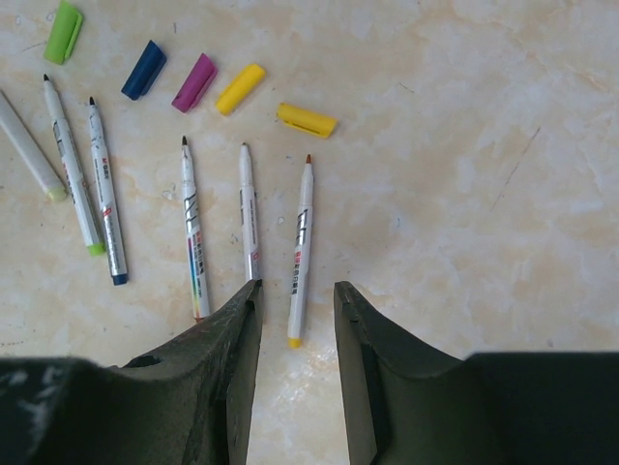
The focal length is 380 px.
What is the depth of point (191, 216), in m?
0.265
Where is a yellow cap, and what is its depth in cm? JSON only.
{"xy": [252, 75], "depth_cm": 25.9}
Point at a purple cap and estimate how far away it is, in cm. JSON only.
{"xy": [203, 73], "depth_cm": 26.1}
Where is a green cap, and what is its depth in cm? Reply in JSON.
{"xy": [68, 23], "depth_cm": 26.3}
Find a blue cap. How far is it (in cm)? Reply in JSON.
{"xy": [151, 62], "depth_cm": 26.1}
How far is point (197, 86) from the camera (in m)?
0.262
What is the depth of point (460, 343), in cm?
27.1
